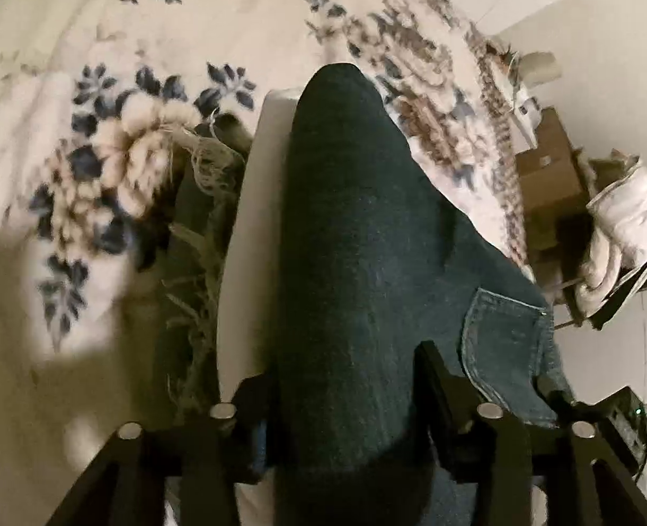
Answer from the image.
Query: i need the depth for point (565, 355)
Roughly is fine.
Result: 192 cm.
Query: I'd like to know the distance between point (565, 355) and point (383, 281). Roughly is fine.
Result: 268 cm.
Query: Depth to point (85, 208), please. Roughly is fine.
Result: 15 cm.
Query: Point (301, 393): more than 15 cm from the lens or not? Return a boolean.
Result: False
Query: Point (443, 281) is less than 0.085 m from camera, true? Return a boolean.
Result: False
